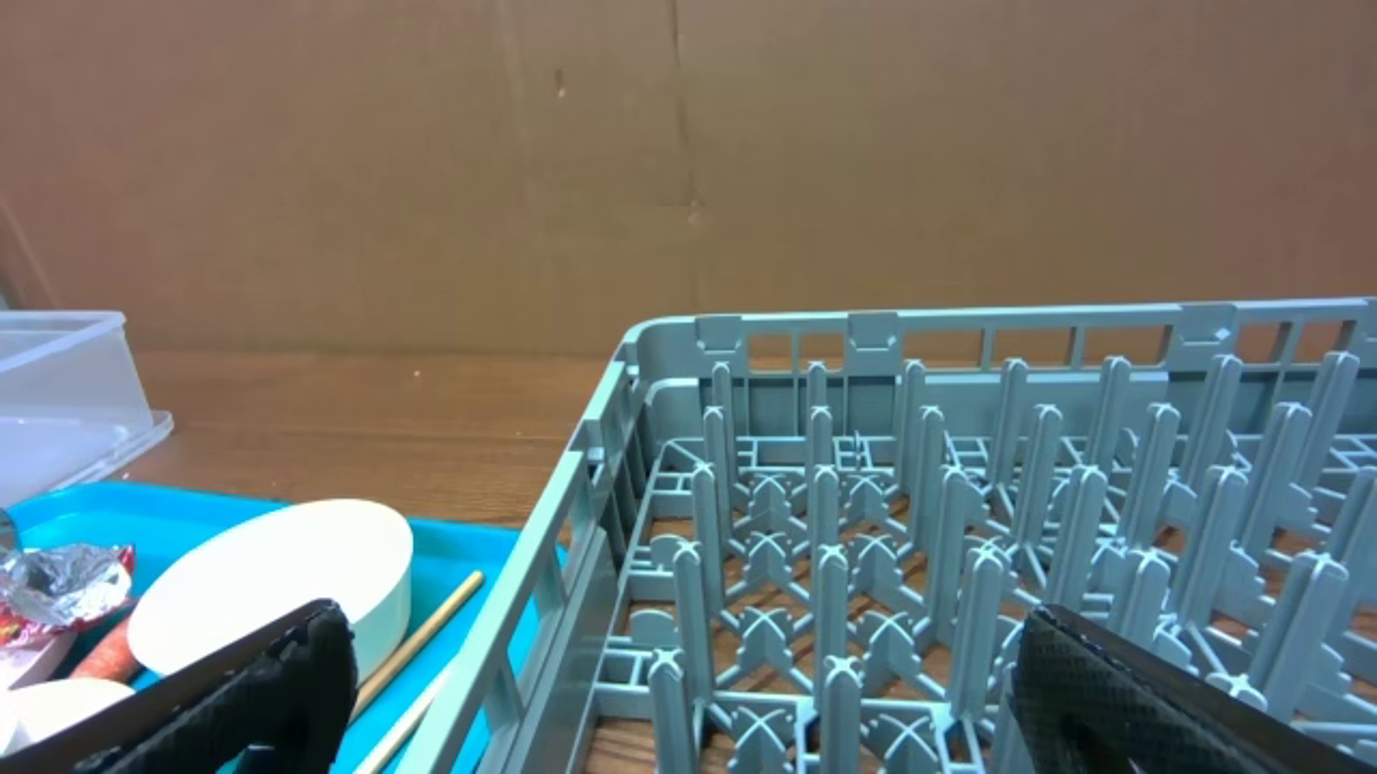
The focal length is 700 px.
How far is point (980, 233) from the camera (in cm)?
54.4
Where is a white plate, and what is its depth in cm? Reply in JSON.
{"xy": [317, 549], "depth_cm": 34.9}
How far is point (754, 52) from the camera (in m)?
0.525
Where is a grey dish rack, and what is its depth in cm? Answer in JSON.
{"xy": [1145, 493], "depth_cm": 33.7}
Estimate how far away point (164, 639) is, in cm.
29.3
